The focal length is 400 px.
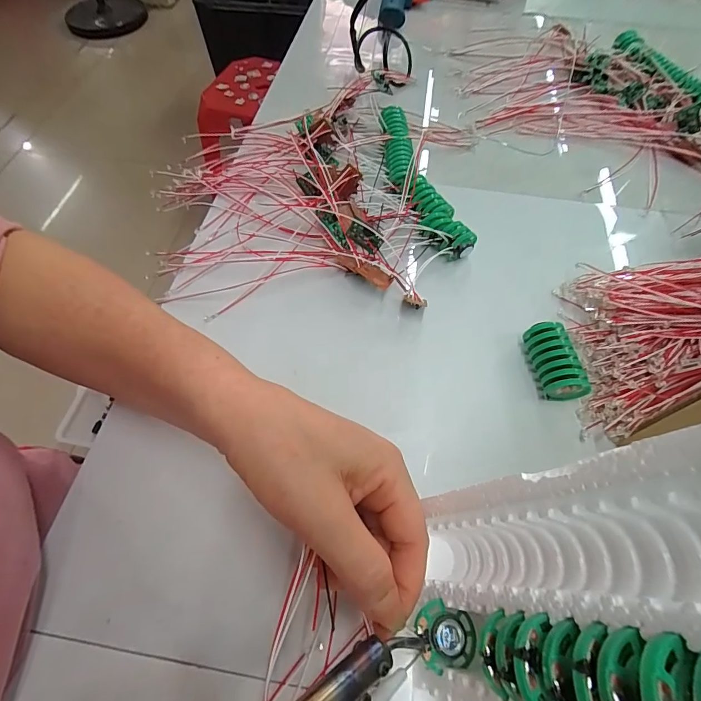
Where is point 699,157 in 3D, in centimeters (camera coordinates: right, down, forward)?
(34.9, -19.3, 39.9)

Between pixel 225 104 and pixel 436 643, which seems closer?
pixel 436 643

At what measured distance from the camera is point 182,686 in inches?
7.84

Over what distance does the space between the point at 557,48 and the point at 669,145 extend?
0.624ft

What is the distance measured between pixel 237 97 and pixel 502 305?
105.0 cm

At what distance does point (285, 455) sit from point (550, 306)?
0.830 ft

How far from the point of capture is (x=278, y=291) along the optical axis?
324 mm

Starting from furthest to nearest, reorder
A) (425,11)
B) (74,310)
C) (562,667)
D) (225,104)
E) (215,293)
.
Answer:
(225,104) > (425,11) > (215,293) > (74,310) > (562,667)

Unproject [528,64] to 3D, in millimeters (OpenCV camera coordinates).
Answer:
(214, -343, 477)

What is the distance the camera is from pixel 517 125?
1.424 ft

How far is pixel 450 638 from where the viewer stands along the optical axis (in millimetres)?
174

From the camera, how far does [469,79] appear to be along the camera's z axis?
0.466m

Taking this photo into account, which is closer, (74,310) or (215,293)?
(74,310)

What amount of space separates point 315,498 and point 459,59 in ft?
1.834

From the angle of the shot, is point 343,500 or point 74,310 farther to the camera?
point 74,310

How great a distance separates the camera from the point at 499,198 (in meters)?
0.376

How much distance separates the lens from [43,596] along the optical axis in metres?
0.218

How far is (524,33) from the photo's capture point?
51.0 centimetres

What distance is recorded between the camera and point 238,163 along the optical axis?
41.2cm

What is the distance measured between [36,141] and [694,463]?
2.673 meters

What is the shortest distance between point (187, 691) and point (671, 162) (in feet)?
1.922

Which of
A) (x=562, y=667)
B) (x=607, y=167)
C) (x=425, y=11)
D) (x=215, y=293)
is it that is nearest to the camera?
(x=562, y=667)

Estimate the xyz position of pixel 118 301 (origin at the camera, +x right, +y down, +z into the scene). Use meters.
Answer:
(-0.127, -0.027, 0.218)
